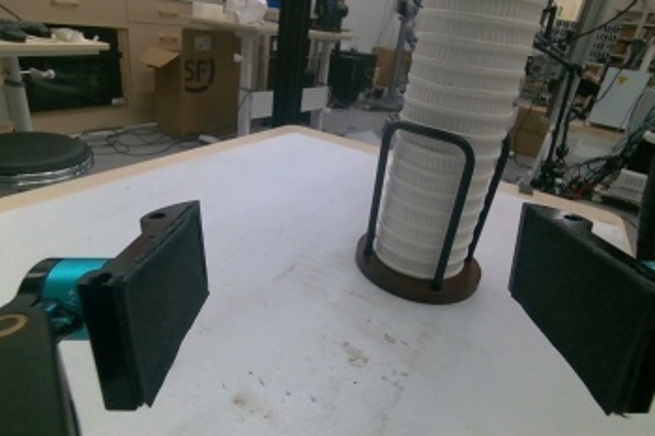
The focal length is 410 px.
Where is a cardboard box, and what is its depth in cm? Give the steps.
Location: (197, 72)
Edge pixels: (189, 29), (189, 133)
Apparent size = 133 - 29 = 104 px
Actual size ≈ 60.4 cm
Distance from the camera = focal length × actual size / apparent size = 410 × 60.4 / 104 = 238.1 cm
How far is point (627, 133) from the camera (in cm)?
267.3
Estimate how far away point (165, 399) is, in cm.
21.1
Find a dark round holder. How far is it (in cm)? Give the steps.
Location: (436, 290)
Edge pixels: (410, 300), (447, 134)
Apparent size = √((447 - 410)² + (300 - 134)²) = 170 px
Actual size ≈ 12.7 cm
Distance from the camera = focal length × actual size / apparent size = 410 × 12.7 / 170 = 30.6 cm
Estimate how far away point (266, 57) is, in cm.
239.2
